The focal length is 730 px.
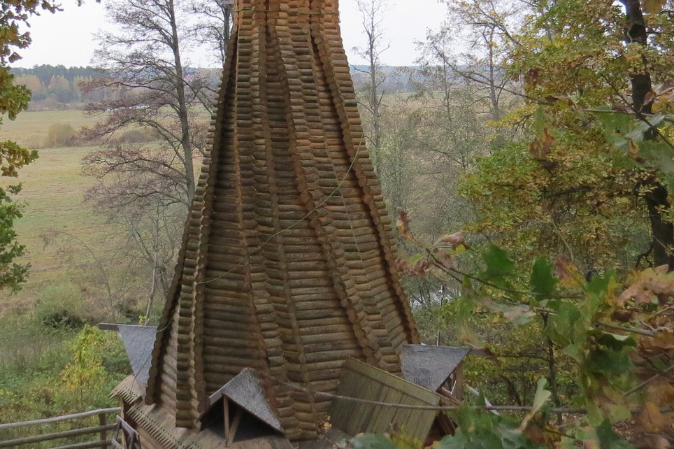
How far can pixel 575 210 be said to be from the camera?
11896 mm

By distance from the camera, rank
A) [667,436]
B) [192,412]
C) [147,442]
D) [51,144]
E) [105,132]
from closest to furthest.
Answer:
[667,436]
[192,412]
[147,442]
[105,132]
[51,144]

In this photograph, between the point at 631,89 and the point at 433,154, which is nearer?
the point at 631,89

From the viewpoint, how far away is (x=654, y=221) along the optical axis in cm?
1056

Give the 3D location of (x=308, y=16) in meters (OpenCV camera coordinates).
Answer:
(-0.42, -3.01, 10.38)

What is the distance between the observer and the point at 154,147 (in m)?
22.8

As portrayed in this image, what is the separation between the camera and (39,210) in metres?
38.9

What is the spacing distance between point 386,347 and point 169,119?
17.3 m

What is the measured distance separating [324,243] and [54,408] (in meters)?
12.9

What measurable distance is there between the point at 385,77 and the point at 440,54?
4.43 meters

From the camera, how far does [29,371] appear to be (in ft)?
75.8

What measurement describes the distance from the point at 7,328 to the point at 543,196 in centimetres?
2046

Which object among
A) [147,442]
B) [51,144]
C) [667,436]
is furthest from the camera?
[51,144]

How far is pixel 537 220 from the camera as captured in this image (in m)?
11.8

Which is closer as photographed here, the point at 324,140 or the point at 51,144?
the point at 324,140

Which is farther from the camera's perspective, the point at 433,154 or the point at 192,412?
the point at 433,154

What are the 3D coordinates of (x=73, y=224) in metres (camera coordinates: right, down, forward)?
(-13.31, -0.05, 36.02)

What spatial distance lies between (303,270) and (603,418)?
29.4ft

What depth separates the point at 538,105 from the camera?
6.23ft

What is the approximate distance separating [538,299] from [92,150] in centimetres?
2086

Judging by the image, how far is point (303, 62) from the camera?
33.7 feet

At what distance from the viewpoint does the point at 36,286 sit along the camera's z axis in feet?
97.3

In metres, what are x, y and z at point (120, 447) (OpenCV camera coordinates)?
(-3.94, 3.99, 13.33)
